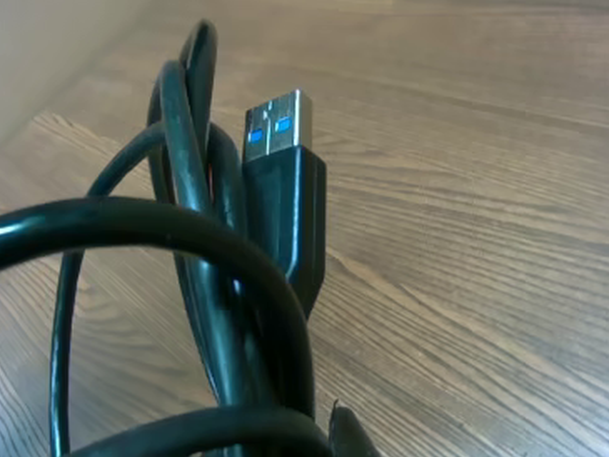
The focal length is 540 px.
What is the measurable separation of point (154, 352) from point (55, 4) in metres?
0.697

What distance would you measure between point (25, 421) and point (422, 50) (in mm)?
572

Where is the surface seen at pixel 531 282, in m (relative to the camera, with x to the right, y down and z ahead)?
(0.169, 0.041, 0.402)

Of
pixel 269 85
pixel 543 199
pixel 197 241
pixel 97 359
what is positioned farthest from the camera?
pixel 269 85

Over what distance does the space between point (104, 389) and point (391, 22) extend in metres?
0.543

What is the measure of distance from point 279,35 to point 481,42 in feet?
0.993

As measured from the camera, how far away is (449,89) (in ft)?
1.876

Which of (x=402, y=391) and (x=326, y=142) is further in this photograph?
(x=326, y=142)

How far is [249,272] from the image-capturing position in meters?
0.086

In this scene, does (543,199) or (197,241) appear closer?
(197,241)

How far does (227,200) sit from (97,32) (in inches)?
39.24

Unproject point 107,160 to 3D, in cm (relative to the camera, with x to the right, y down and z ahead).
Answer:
(-27.0, -9.3, 74.5)

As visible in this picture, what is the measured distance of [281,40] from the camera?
2.531ft

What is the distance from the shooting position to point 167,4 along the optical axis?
1.020 metres

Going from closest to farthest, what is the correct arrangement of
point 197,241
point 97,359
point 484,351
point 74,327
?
point 197,241 < point 484,351 < point 97,359 < point 74,327

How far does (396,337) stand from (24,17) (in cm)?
82.2

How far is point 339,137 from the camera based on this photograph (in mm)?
588

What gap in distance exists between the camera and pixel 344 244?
0.492 metres

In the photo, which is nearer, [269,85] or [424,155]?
[424,155]

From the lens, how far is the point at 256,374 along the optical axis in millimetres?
89

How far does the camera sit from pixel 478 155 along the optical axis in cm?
49.8

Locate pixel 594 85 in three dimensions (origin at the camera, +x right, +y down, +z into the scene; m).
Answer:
(0.269, -0.132, 0.499)

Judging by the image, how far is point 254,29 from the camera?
825 millimetres
